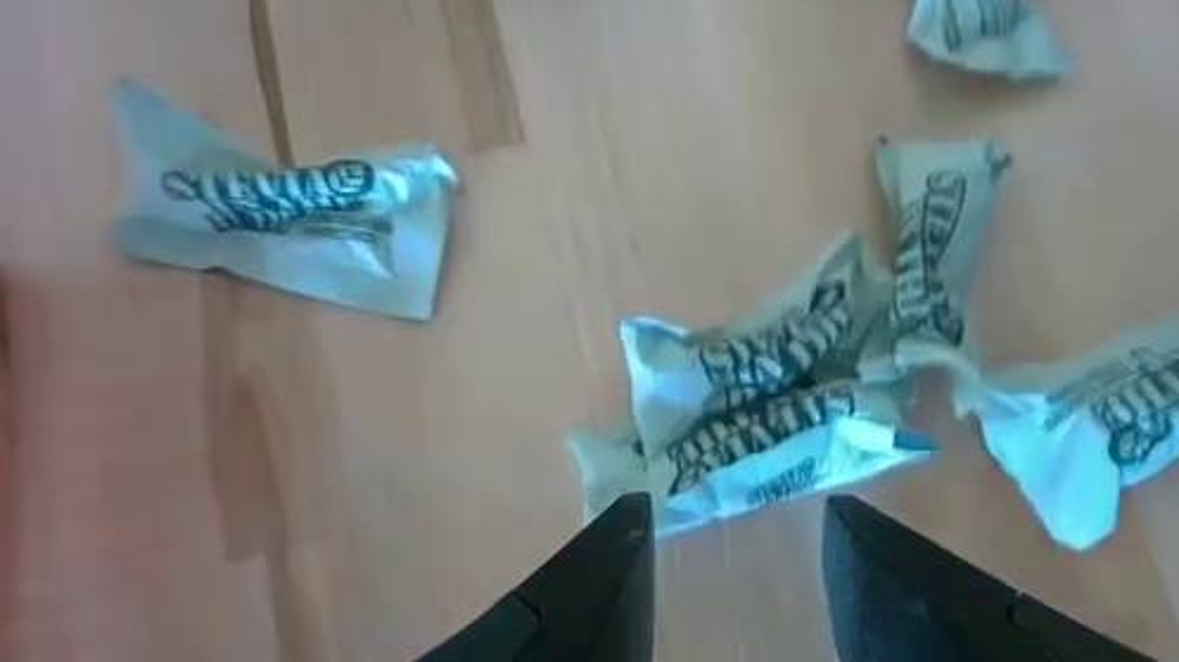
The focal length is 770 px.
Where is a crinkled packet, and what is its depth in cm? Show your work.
Pixel: (328, 231)
Endpoints: (126, 169), (444, 239)
Size in pixels = sqrt((444 - 126)**2 + (239 - 169)**2) = 326 px
Physical size ~ 5.3 cm
Distance = focal length * physical size / size in pixels = 770 * 5.3 / 326 = 12.5 cm
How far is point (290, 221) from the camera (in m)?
0.135
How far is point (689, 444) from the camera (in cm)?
12.3
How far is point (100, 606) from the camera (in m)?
0.128
